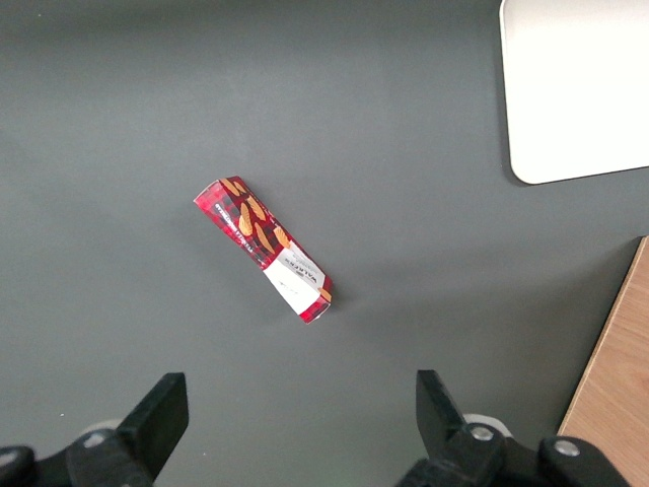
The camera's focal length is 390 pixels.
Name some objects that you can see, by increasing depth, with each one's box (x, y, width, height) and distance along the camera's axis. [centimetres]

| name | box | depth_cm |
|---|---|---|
| red snack bar | [195, 177, 137, 147] | 48.1 |
| white tray | [500, 0, 149, 184] | 53.9 |
| brown wooden board | [560, 237, 89, 249] | 54.3 |

